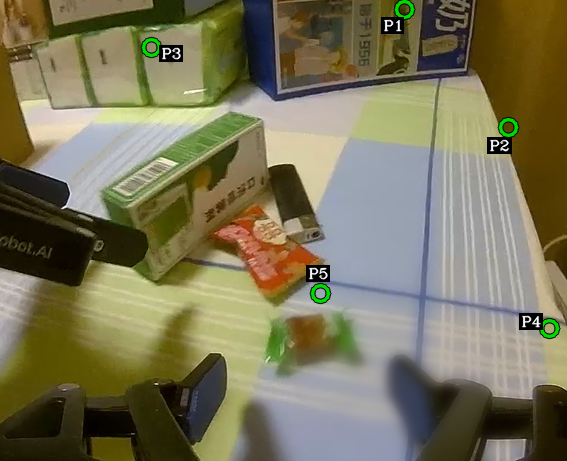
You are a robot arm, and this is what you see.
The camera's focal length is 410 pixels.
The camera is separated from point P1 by 41.5 centimetres.
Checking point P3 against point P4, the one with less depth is point P4.
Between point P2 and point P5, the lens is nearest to point P5.
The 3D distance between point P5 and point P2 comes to 52.2 centimetres.
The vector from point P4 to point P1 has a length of 37.9 centimetres.
